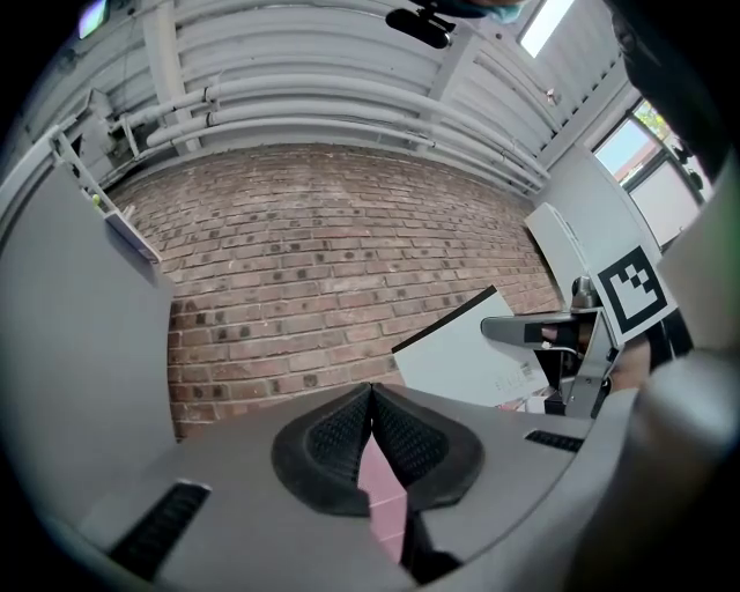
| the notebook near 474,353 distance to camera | 0.201 m |
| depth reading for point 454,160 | 1.317 m |
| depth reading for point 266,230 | 0.618 m |
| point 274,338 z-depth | 0.493 m |
